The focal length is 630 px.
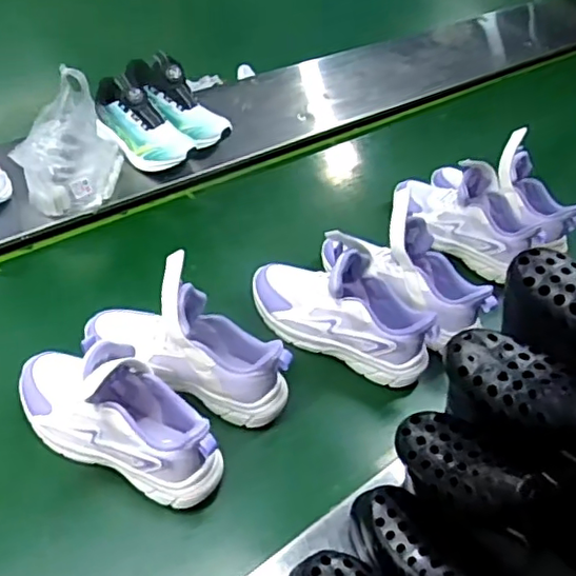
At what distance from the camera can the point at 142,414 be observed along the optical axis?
2.384 ft

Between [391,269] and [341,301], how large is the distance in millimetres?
110

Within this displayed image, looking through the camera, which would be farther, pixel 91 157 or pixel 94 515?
pixel 91 157

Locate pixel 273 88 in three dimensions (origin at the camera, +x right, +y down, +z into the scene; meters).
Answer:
(-0.031, -0.412, 1.279)

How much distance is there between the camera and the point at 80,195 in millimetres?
918

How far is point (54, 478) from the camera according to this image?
26.11 inches

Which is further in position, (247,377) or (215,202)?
(215,202)

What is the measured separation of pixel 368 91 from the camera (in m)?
1.372

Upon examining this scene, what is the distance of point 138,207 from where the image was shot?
100.7 cm

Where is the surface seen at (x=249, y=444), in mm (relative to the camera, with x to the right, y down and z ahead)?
(-47, 186, 750)

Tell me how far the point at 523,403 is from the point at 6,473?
51.8 centimetres

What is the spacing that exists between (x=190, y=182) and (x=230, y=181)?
2.69 inches

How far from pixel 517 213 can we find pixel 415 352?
351 millimetres

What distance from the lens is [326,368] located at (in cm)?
83.9

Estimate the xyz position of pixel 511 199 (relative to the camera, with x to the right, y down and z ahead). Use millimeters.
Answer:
(353, -140, 1001)

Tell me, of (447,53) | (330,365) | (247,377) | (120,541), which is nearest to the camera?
(120,541)

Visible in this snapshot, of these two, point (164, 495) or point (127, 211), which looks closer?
point (164, 495)

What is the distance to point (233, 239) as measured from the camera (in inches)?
39.37

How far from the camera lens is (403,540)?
57.4cm

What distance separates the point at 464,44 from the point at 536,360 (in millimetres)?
1291

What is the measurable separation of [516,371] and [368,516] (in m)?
0.195

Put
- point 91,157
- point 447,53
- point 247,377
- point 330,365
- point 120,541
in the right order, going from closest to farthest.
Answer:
point 120,541, point 247,377, point 330,365, point 91,157, point 447,53

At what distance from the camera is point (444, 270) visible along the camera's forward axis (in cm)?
87.4
